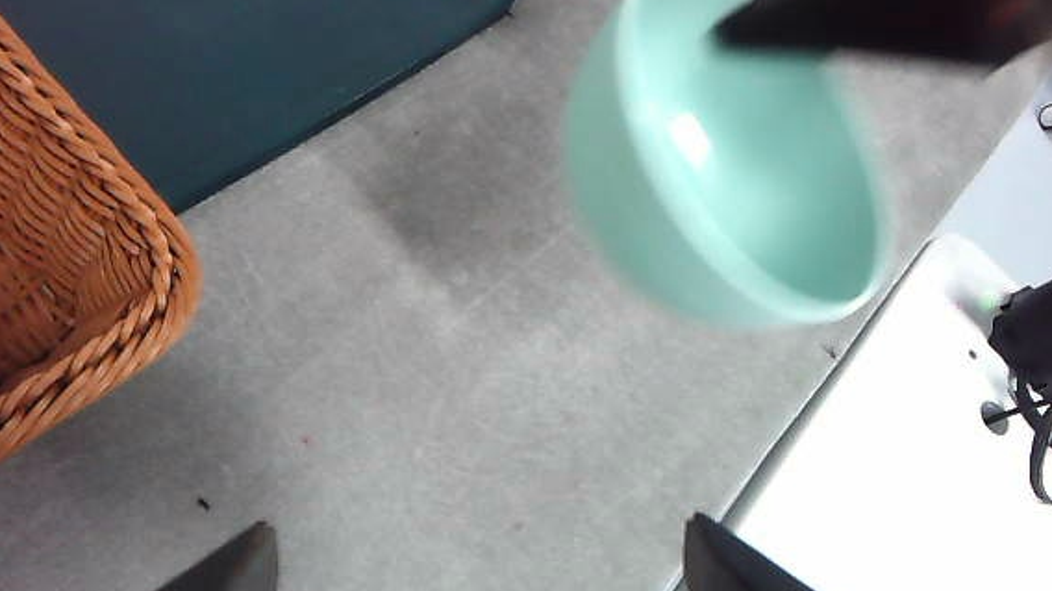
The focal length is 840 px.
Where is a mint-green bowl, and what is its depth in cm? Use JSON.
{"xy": [719, 171], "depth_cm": 32.0}
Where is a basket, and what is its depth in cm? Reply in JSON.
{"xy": [49, 265], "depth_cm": 29.7}
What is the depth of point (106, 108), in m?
0.342
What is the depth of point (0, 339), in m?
0.290
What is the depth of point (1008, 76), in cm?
61.3
